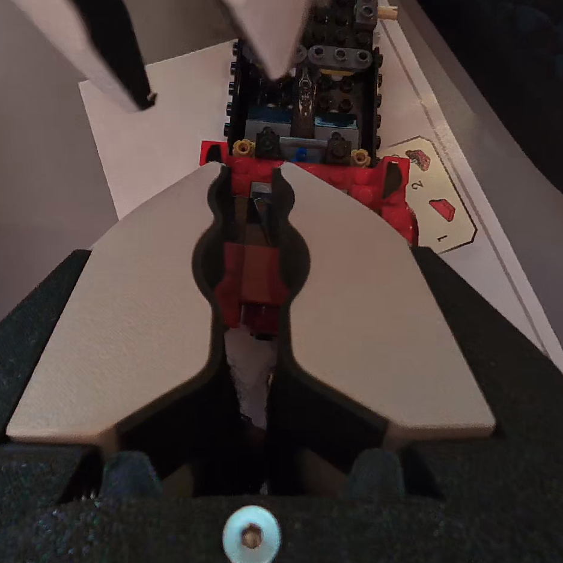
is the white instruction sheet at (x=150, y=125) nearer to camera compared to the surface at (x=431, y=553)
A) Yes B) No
B
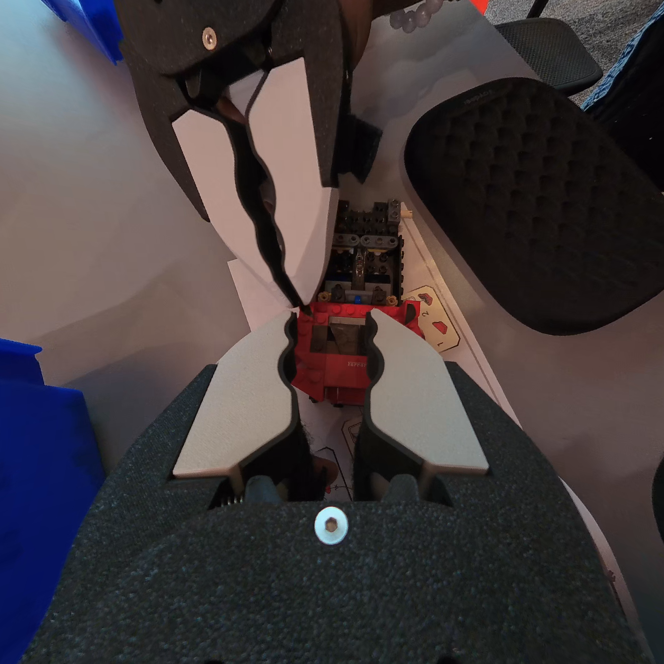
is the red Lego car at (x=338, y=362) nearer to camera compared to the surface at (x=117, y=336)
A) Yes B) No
A
